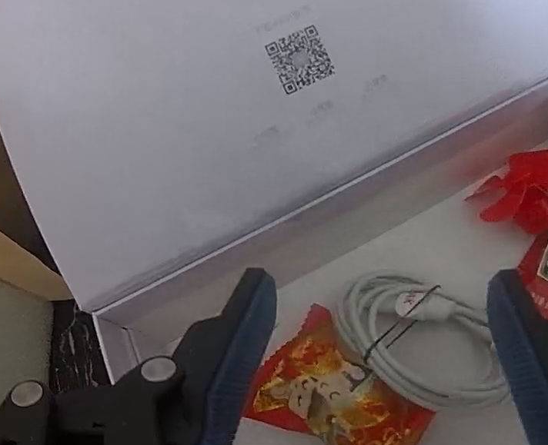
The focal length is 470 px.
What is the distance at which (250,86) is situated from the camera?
0.154 metres

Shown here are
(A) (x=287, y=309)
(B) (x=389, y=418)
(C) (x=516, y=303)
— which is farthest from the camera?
(A) (x=287, y=309)

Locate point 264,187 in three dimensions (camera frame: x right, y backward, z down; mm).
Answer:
(-3, -160, -12)

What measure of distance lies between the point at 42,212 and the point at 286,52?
0.105m

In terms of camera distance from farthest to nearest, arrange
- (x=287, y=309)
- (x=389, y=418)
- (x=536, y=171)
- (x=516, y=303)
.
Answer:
1. (x=287, y=309)
2. (x=536, y=171)
3. (x=389, y=418)
4. (x=516, y=303)

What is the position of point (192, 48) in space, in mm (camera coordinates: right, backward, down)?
(-30, -151, -57)

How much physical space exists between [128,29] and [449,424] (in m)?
0.191

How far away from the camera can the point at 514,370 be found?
0.087 metres

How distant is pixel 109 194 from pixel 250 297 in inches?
3.03

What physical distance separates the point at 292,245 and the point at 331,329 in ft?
0.115

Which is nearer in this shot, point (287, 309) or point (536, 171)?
point (536, 171)

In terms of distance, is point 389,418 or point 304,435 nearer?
point 389,418

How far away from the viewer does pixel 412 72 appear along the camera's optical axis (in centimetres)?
15.4

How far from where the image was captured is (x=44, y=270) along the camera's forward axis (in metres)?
0.204

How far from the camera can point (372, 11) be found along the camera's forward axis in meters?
0.150

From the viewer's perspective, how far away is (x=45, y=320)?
233mm

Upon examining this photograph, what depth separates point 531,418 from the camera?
0.243 feet

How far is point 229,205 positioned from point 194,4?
70mm

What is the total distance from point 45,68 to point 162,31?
0.047 meters

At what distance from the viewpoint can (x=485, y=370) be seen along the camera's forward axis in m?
0.173

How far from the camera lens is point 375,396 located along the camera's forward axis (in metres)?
0.154

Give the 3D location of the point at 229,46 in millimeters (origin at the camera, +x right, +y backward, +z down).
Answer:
(-17, -151, -58)

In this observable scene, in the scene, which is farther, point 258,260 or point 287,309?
point 287,309
